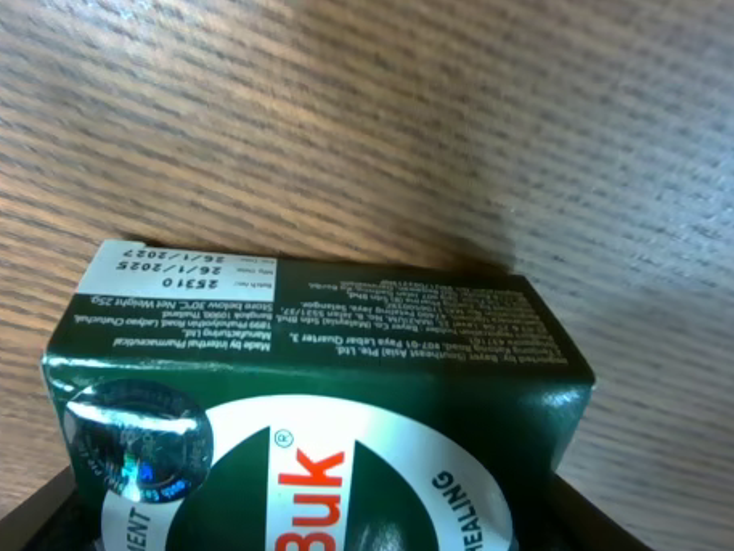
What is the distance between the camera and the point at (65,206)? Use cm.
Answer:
7.2
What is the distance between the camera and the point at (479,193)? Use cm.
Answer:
7.7
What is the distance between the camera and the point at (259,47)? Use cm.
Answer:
6.5
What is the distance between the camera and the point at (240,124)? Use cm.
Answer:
6.9
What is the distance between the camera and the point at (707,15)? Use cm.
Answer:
6.8
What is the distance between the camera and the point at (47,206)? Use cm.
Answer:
7.2
